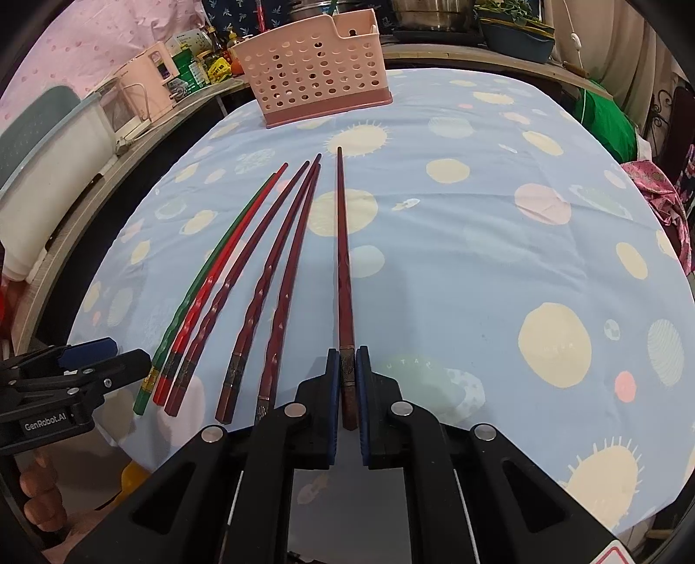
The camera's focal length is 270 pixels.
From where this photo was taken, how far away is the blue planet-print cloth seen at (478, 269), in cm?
13.9

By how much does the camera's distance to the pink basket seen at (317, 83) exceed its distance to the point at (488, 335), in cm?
14.9

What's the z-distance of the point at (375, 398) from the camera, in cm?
8.1

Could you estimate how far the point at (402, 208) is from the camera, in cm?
17.6

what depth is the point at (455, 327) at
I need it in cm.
12.5

